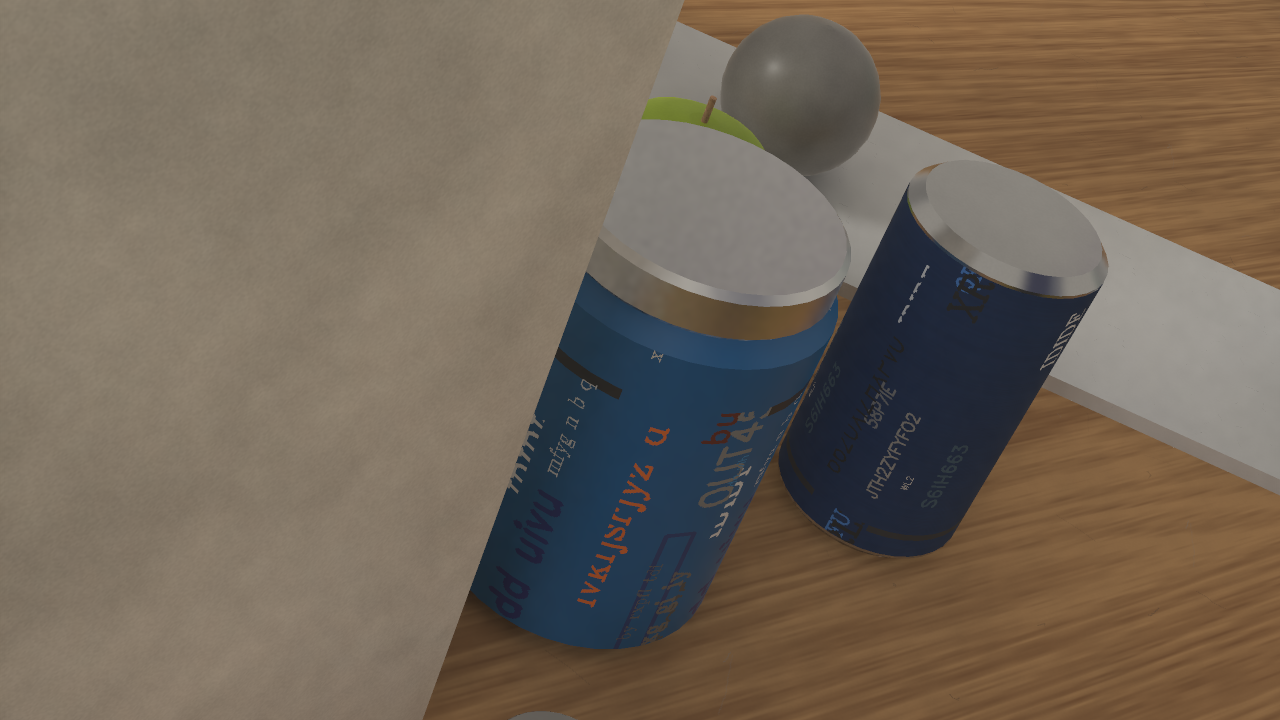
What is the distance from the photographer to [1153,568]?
62.1 centimetres

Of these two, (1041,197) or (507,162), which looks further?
(1041,197)

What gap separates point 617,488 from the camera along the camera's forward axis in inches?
18.16

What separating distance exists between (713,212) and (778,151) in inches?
10.28

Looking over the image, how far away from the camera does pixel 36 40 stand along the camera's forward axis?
22.3 cm

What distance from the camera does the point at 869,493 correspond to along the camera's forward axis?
22.02 inches

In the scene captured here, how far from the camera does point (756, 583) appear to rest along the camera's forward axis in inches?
21.72

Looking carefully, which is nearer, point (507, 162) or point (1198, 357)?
point (507, 162)

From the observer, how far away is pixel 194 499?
31.5cm

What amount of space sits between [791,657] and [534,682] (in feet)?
0.28

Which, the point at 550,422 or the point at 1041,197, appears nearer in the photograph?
the point at 550,422

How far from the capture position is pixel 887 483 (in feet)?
1.82

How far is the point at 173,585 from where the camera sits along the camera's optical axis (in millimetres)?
329

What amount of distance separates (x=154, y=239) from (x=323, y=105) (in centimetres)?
3.3

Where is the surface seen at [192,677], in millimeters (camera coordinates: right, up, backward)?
(-92, -65, -356)

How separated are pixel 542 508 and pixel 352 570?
0.340 feet

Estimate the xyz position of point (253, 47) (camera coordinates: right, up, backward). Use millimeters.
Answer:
(-56, 45, -252)

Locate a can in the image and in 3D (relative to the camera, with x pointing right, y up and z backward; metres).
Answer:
(939, 356), at (0.090, 0.001, -0.525)

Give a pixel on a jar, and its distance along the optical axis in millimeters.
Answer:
(666, 390), 440 millimeters
